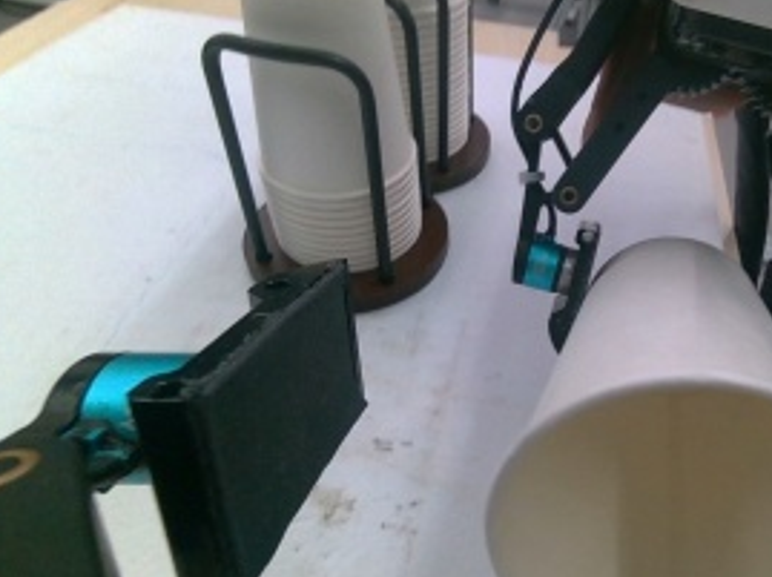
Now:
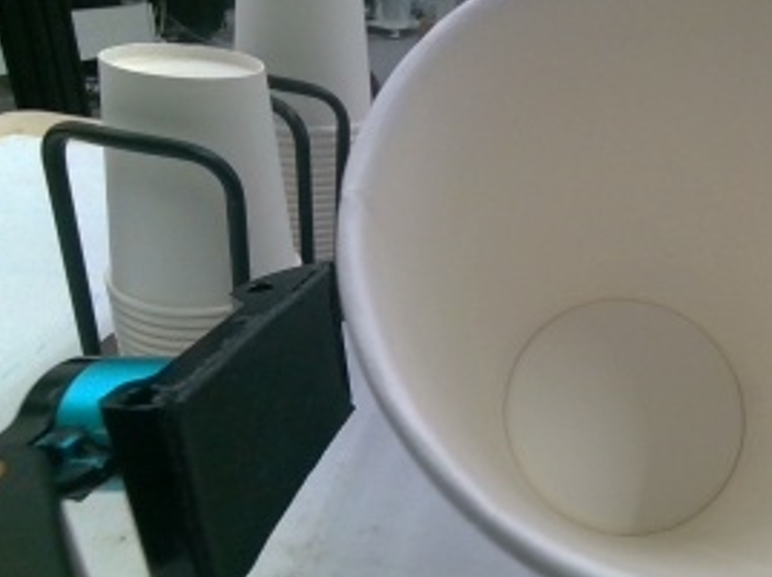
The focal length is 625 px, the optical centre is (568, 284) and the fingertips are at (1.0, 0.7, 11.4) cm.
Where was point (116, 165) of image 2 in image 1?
[261, 69]
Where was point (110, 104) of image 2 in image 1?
[250, 15]
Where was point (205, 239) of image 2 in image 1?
[342, 133]
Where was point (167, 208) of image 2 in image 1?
[309, 106]
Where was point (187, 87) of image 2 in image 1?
out of view
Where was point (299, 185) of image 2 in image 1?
[409, 65]
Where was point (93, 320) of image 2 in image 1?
[253, 201]
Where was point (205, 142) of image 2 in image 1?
[337, 47]
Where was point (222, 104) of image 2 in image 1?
[347, 10]
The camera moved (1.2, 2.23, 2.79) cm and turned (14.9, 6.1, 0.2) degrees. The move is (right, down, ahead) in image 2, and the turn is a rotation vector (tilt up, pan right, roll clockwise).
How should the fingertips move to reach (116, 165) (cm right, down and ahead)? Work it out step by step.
In image 1: (261, 69)
Lens distortion: small
Corrected for the turn = (261, 69) rotated by (-14.9, -6.1, -0.2) degrees = (193, 233)
Disparity in x = 193 - 116 = 77 px
Pixels from centre = 193 - 568 = -375 px
Depth = (focal length × move right - pixels from centre × move ahead) / disparity = (625 × 1.2 - (-375) × 2.79) / 77 = (750 - (-1046.25)) / 77 = 1796.25 / 77 = 23.3 cm
Right of the camera ≈ -17.0 cm
Down from the camera ≈ -4.5 cm
From the fingertips = (right, down, depth) - fingertips = (-17.0, -4.5, 23.3) - (1.0, 0.7, 11.4) = (-18.0, -5.2, 11.9) cm
Between the fingers? no
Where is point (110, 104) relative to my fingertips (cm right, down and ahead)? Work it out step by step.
In image 1: (250, 15)
Lens distortion: small
Corrected for the turn = (250, 15) rotated by (-14.9, -6.1, -0.2) degrees = (188, 183)
Disparity in y = 183 - 104 = 79 px
Pixels from centre = 183 - 284 = -101 px
Depth = (focal length × move down - pixels from centre × move ahead) / disparity = (625 × 2.23 - (-101) × 2.79) / 79 = (1393.75 - (-281.79)) / 79 = 1675.54 / 79 = 21.2 cm
Right of the camera ≈ -15.8 cm
Down from the camera ≈ -6.1 cm
From the fingertips = (right, down, depth) - fingertips = (-15.8, -6.1, 21.2) - (1.0, 0.7, 11.4) = (-16.8, -6.8, 9.8) cm
Between the fingers? no
